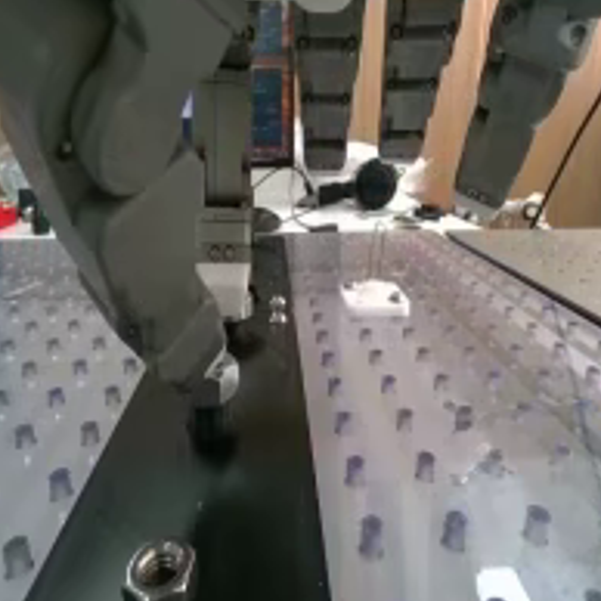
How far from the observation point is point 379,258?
38.5cm

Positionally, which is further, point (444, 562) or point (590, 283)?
point (590, 283)

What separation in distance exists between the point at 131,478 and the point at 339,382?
9.5 cm

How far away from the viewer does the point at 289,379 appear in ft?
0.590

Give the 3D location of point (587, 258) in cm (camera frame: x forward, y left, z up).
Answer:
(38.7, -26.3, 2.9)

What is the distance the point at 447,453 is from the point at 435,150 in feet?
8.916

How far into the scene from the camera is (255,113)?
106.7 cm

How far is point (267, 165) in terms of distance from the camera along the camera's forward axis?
1.079 meters

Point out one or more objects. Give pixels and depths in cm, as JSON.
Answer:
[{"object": "larger nut", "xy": [159, 583], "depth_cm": 8.5}]

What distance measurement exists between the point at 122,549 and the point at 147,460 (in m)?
0.031

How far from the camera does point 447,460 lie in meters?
0.146

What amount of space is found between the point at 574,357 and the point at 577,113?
3152 mm

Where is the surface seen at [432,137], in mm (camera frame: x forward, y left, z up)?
(2622, -814, 759)

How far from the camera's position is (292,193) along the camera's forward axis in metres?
1.225

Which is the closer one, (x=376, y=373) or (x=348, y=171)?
(x=376, y=373)

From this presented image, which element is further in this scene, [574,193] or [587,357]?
[574,193]

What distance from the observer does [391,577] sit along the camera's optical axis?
0.107 m

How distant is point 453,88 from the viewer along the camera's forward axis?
8.423ft
